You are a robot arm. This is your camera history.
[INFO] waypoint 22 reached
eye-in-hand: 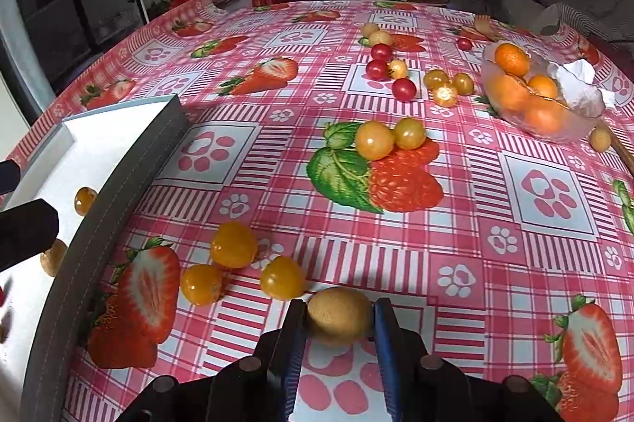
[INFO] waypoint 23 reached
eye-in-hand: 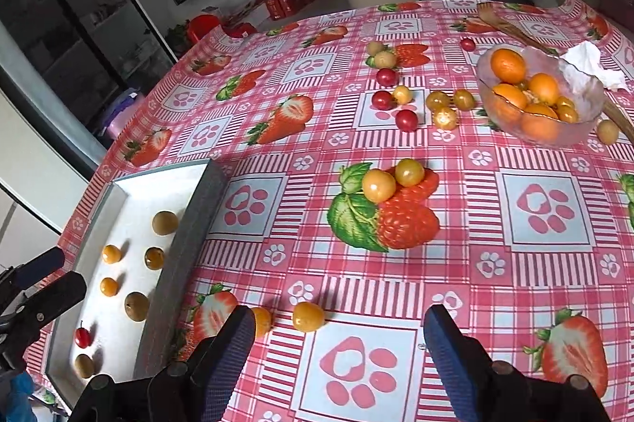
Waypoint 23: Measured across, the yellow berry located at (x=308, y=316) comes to 2.0 cm.
